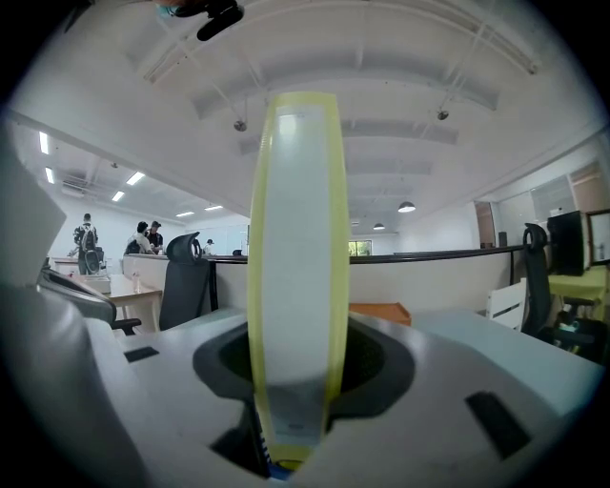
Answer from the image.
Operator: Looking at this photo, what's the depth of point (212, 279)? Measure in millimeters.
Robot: ~680 mm
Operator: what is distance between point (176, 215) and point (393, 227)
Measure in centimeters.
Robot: ~1001.9 cm
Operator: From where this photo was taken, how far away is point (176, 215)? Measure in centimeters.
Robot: ~531.9 cm
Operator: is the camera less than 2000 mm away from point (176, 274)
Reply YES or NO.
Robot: YES
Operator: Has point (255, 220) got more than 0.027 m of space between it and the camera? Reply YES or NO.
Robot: YES
